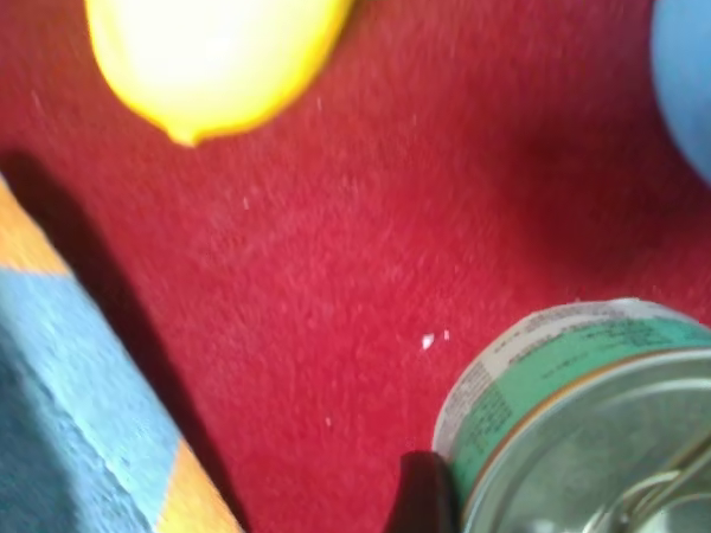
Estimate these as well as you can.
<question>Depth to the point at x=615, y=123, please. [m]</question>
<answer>Roughly 0.200 m from the viewpoint.</answer>
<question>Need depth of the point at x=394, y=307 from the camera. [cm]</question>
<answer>Around 21.5 cm.</answer>
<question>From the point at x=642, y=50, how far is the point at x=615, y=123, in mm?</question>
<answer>Close to 20 mm.</answer>
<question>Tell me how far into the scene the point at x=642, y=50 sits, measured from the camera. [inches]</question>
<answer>Estimated at 7.6 in.</answer>
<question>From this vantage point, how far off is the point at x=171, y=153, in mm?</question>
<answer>Somewhere near 196 mm.</answer>
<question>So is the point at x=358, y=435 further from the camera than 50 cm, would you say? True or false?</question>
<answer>False.</answer>
